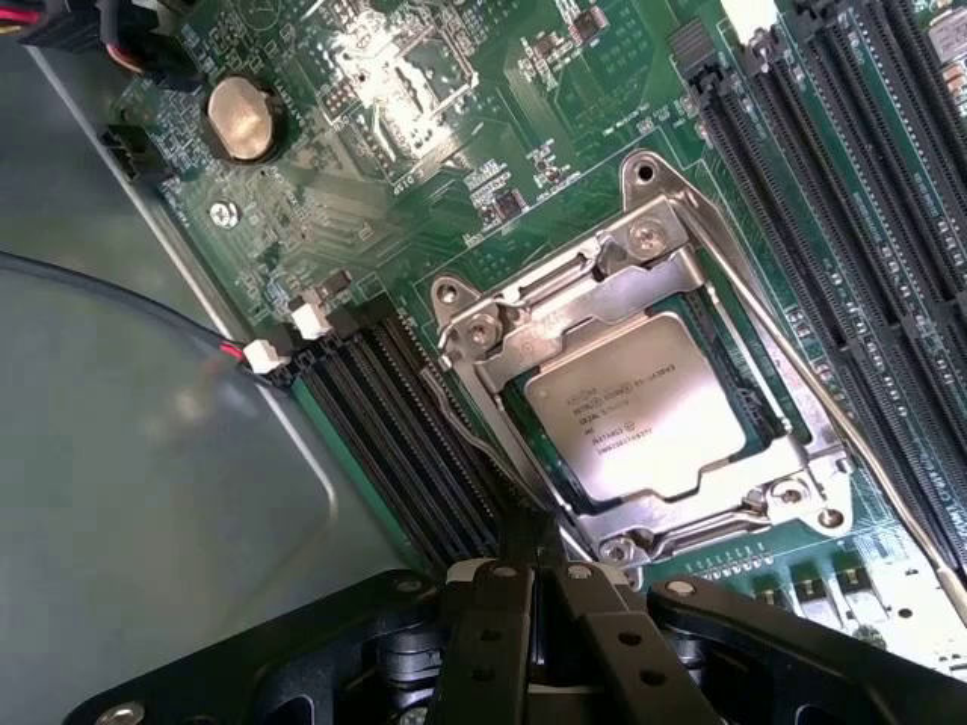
If the cpu were knocked straight sideways toward the closer of the photo's left and right edges, which edge would it head for, right or left? Answer: right
To crop the motherboard socket out of the photo while keeping the cpu, which edge should you trim from: top or bottom? Answer: top
